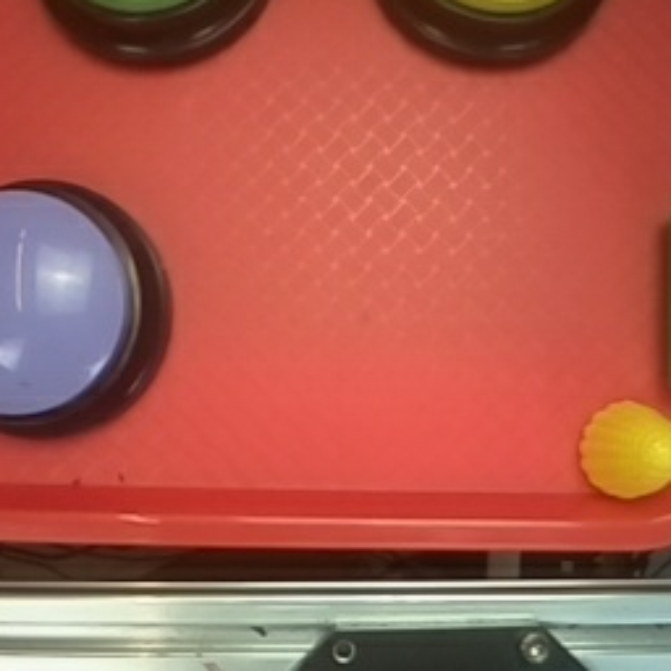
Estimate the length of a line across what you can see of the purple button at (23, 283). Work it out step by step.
Real span ≈ 7.5 cm
Endpoints: (13, 190), (40, 428)
Apparent span = √((40 − 13)² + (428 − 190)²) = 240 px
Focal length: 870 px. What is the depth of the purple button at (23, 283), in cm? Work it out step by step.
Depth = focal length × real span ÷ apparent span = 870 × 7.5 ÷ 240 = 27.2 cm
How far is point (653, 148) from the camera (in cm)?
31.1
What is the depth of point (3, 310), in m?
0.267
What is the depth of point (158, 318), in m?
0.291
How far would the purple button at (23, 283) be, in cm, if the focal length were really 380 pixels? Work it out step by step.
Depth = focal length × real span ÷ apparent span = 380 × 7.5 ÷ 240 = 11.9 cm
